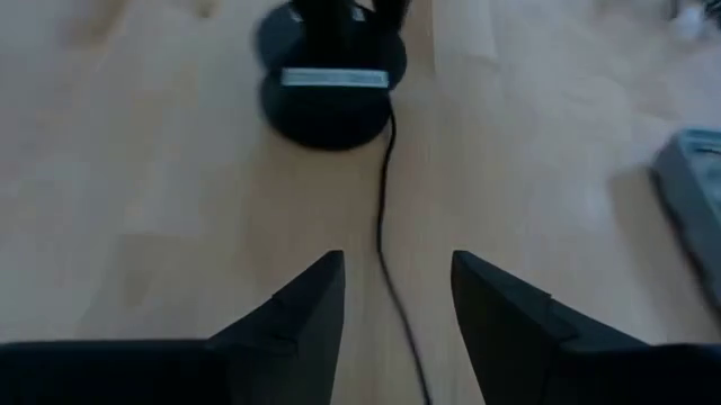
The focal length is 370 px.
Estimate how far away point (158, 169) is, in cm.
15.4
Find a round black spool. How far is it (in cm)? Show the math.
Pixel: (331, 118)
Opposite edges: (266, 76), (400, 79)
Size in the image = √((400 - 266)² + (79 - 76)²) = 134 px
Physical size ≈ 5.8 cm
Distance from the camera = focal length × physical size / size in the image = 370 × 5.8 / 134 = 16.0 cm
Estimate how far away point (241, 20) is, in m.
0.205
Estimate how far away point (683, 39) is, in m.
0.291
